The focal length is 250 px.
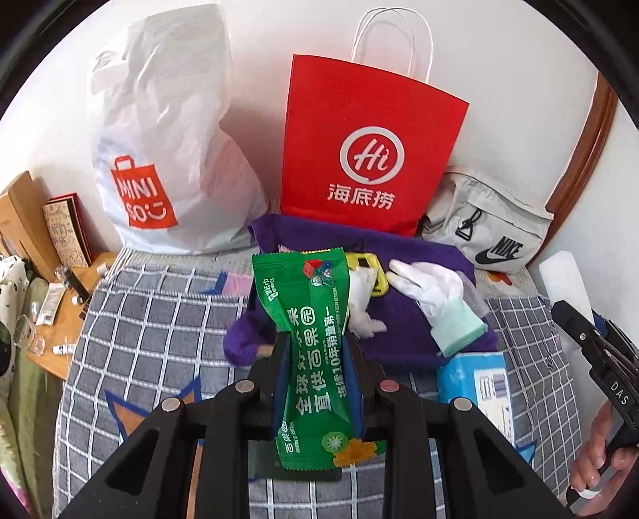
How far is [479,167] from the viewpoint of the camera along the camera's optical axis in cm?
39.6

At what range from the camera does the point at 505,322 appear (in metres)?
0.35

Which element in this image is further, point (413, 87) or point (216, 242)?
point (216, 242)

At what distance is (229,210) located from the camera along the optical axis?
0.28 m

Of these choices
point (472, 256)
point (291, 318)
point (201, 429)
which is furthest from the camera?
point (472, 256)

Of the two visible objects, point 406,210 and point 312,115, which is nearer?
point 312,115

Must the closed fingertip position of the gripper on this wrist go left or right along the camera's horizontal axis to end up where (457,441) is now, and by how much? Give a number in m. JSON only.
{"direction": "right", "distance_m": 0.041}

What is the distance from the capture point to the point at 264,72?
26.9 centimetres

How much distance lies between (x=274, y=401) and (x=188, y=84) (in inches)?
9.74

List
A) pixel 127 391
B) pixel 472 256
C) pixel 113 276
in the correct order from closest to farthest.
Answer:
pixel 127 391
pixel 113 276
pixel 472 256

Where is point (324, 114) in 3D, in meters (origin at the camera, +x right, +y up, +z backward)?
(0.011, 0.190, -0.241)

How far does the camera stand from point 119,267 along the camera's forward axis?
11.44 inches

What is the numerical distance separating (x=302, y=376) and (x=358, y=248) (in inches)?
10.58

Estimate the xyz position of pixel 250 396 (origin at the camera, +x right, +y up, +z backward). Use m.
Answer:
(-0.022, -0.039, -0.072)

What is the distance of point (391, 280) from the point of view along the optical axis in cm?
33.7

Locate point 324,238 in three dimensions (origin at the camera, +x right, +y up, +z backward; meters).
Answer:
(0.014, 0.059, -0.369)

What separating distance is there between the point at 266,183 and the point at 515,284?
565 mm

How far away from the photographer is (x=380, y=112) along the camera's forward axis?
0.769ft

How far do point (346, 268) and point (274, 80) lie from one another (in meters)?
0.34

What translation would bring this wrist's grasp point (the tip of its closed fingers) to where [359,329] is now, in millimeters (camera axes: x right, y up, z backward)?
(51, -26, -151)

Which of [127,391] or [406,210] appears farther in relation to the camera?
[406,210]

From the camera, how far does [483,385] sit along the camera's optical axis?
8.30 inches

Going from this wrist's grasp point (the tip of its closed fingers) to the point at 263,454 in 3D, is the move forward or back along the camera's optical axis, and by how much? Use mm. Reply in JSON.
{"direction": "forward", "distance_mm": 21}

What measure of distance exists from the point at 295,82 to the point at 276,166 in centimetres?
19.0

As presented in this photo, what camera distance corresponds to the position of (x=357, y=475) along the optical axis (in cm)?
19.1

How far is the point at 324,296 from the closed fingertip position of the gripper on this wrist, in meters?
0.03

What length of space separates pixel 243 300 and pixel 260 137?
267 mm
